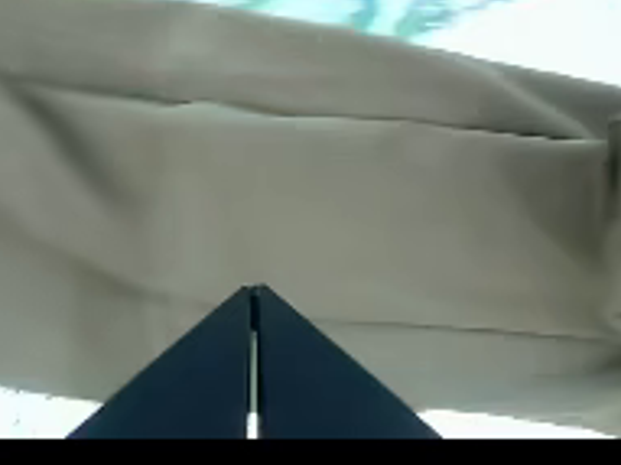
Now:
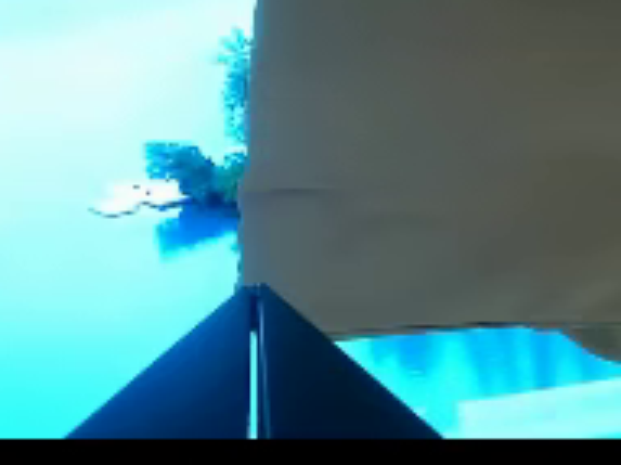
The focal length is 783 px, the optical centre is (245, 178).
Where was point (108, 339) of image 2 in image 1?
out of view
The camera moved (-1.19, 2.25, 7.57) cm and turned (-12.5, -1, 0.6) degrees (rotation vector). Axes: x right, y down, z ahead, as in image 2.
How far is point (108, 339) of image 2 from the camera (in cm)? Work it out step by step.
Match in image 1: out of view, so can't triangulate
Depth ≈ 37.8 cm
